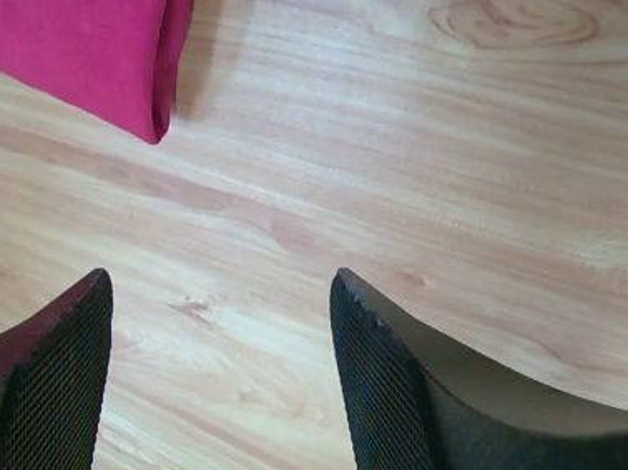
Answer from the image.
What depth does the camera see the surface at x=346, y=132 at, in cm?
The surface at x=346, y=132 sits about 23.1 cm away.
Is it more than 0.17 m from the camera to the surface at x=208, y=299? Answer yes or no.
Yes.
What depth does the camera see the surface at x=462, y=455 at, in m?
It's roughly 0.073 m from the lens.
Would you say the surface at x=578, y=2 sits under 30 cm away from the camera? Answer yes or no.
Yes.
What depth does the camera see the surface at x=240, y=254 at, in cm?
The camera is 27.9 cm from the surface at x=240, y=254.
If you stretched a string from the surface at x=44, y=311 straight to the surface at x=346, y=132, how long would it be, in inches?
Approximately 5.6 in.
